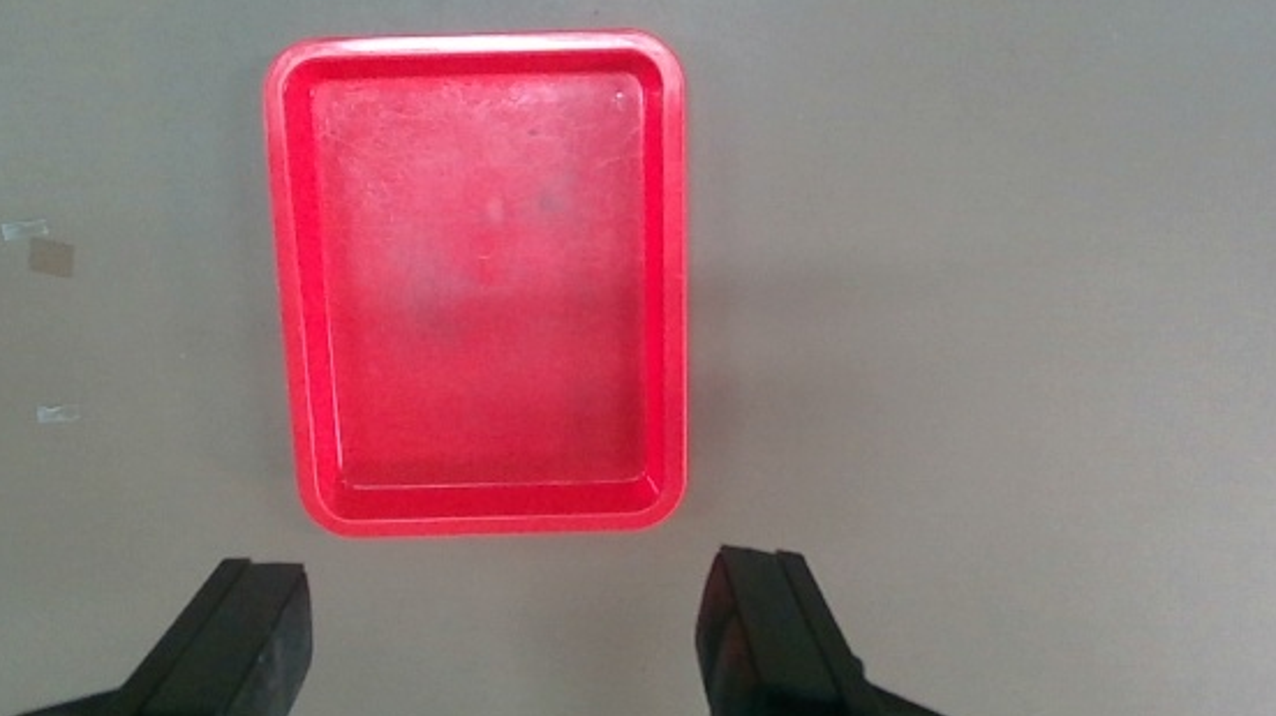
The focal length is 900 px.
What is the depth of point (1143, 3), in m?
0.575
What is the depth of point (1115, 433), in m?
0.632
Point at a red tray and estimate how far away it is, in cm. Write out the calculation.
Position in the image: (479, 188)
Endpoints: (473, 38), (487, 529)
Size in pixels = √((487 - 473)² + (529 - 38)²) = 491 px
Actual size ≈ 32.7 cm
Depth = focal length · actual size / size in pixels = 900 · 32.7 / 491 = 59.9 cm
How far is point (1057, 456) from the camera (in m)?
0.635
